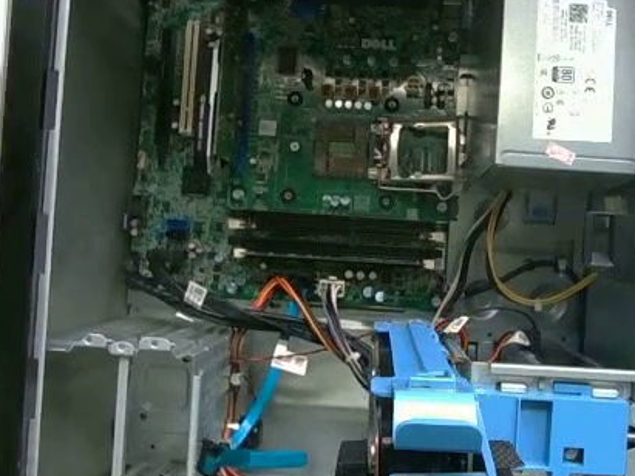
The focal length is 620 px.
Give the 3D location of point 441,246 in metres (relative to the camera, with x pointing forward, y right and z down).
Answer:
(0.455, 0.093, 0.006)

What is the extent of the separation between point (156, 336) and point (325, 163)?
0.580 feet

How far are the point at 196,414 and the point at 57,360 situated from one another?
0.107 m

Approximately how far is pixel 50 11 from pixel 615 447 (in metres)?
0.370

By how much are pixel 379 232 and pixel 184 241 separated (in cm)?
14.9

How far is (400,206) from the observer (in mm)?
464

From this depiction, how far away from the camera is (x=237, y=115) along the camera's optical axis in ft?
1.463

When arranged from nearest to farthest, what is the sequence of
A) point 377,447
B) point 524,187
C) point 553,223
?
point 377,447
point 524,187
point 553,223

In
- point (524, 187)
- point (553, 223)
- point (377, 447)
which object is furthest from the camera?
point (553, 223)

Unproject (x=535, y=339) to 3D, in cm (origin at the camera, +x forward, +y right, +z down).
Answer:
(39.2, 14.4, 6.7)

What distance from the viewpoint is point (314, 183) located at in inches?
18.58

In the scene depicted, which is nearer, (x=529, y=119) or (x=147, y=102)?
(x=529, y=119)

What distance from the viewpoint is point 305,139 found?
1.552 feet

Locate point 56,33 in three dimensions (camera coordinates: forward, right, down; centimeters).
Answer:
(33.5, -13.6, -10.8)

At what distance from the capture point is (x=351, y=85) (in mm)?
467

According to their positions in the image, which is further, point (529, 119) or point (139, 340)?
point (139, 340)

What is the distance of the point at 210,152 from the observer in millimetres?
410

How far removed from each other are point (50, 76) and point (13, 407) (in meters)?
0.172

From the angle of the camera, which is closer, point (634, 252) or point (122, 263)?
point (634, 252)

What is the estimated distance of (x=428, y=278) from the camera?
46.0cm

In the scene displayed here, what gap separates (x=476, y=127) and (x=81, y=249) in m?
0.266

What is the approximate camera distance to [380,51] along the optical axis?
0.467 m

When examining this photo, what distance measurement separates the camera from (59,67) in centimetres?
33.6
